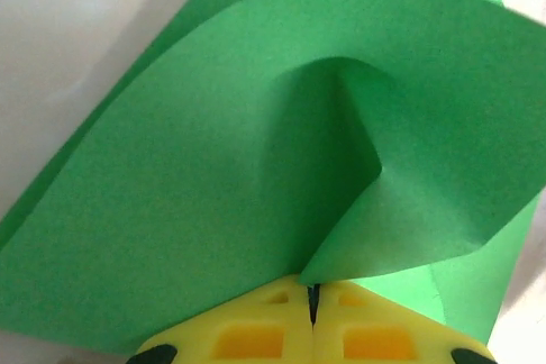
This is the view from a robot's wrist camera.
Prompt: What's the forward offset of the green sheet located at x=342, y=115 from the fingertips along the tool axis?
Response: 0.006 m

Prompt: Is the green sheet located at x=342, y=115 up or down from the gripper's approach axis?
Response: up

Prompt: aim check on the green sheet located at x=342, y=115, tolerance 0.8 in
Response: no

